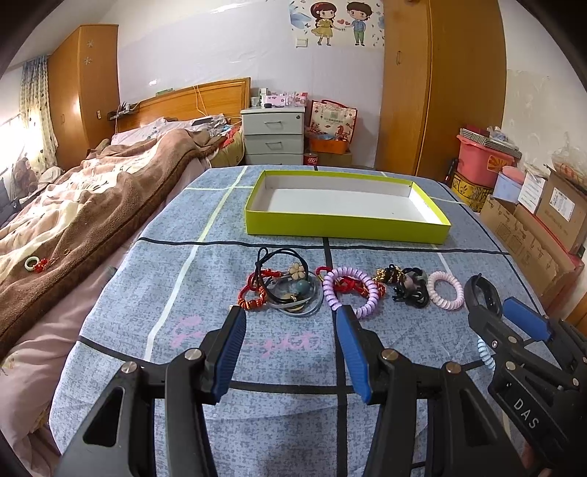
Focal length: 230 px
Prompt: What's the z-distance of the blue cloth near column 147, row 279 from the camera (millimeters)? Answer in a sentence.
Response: Measured from the camera, the blue cloth near column 147, row 279 is 213 mm away.

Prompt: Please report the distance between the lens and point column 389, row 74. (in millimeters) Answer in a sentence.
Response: From where the picture was taken, point column 389, row 74 is about 1127 mm away.

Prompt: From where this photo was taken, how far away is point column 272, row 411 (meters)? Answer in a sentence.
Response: The camera sees point column 272, row 411 at a depth of 0.122 m.

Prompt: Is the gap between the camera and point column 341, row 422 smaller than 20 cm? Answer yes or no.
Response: yes

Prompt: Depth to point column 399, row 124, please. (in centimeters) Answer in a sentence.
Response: Point column 399, row 124 lies at roughly 112.2 cm from the camera.

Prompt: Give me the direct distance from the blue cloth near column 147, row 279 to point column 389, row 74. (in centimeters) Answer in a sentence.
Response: Point column 389, row 74 lies at a distance from the blue cloth near column 147, row 279 of about 182.0 cm.

